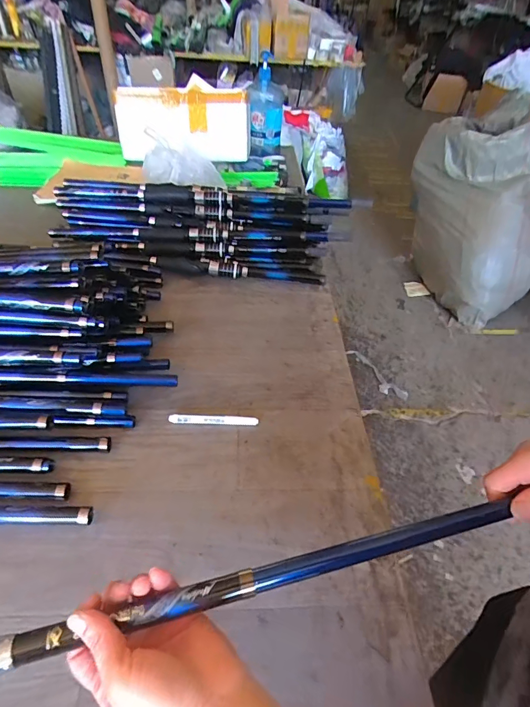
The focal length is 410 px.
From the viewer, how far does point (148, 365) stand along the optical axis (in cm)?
59.5

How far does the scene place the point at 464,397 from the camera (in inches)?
64.47

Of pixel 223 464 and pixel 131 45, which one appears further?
pixel 131 45

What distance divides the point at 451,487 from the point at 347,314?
35.49 inches

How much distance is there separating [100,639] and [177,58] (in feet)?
8.65

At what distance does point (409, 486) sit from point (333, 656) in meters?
1.09

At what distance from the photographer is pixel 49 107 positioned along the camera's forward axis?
2302 mm

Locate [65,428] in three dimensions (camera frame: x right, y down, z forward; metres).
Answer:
(-0.260, 0.098, 0.529)

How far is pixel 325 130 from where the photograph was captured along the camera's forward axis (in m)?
2.56

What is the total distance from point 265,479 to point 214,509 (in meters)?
0.07

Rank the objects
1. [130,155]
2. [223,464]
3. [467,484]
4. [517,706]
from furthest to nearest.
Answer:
1. [467,484]
2. [130,155]
3. [223,464]
4. [517,706]

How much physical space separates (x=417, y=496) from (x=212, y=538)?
1.11m

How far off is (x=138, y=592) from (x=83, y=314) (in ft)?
1.16

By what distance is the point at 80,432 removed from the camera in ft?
1.74

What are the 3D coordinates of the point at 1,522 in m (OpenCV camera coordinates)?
(-0.286, 0.183, 0.440)

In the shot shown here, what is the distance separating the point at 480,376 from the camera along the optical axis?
1.75 metres

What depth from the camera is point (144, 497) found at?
48.4 cm

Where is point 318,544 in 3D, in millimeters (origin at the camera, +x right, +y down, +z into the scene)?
(60, 215, 455)

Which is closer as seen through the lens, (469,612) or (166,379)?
(166,379)

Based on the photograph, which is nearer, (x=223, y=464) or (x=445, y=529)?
(x=445, y=529)

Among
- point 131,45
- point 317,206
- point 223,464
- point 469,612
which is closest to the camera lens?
point 223,464

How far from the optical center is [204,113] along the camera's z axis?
38.98 inches

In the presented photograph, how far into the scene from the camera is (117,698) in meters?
0.25
